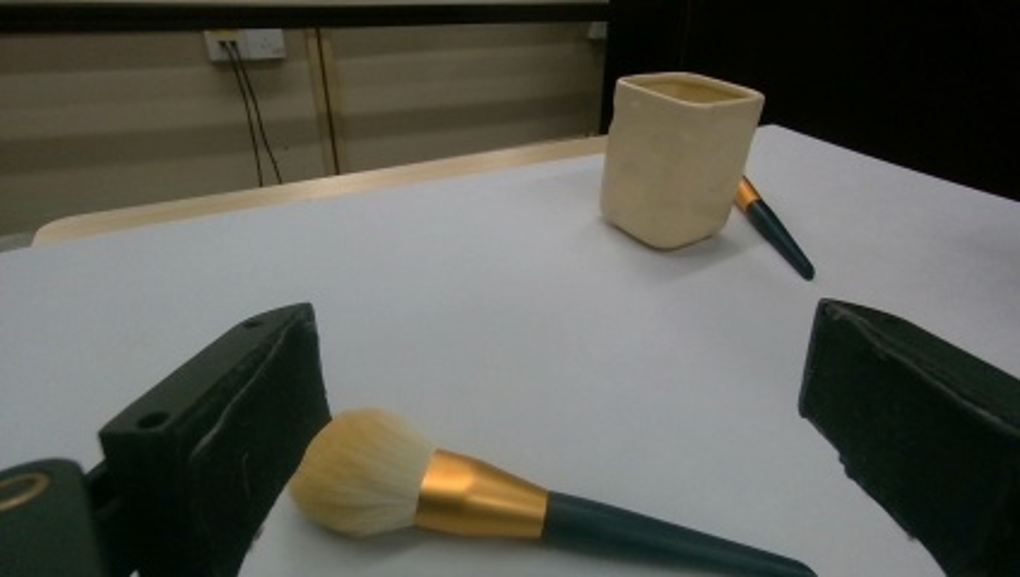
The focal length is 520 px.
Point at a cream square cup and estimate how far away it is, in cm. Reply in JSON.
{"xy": [684, 114], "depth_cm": 32.6}
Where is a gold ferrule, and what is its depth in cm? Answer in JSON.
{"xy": [479, 501], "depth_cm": 19.1}
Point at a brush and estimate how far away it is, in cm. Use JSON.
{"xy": [376, 484], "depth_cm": 18.5}
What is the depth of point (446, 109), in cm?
164.5
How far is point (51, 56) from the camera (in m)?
1.081
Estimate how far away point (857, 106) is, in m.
0.918
